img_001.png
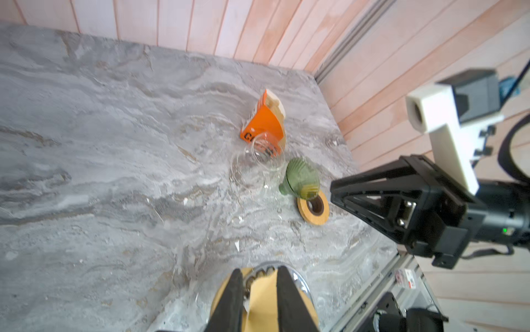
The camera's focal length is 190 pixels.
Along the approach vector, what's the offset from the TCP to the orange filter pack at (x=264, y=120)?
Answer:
Roughly 14.3 inches
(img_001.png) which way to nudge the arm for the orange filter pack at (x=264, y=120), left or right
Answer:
Right
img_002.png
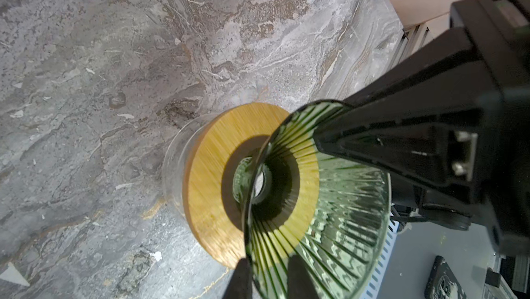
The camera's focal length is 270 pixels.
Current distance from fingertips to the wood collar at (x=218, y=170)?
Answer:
Roughly 2.8 inches
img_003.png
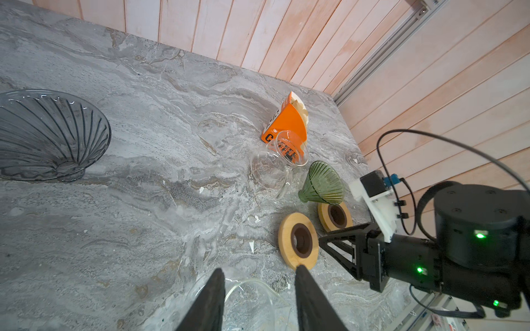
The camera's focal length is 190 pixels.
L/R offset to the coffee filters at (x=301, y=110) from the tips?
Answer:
Right 3.7 inches
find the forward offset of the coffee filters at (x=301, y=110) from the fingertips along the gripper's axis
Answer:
Roughly 13.9 inches
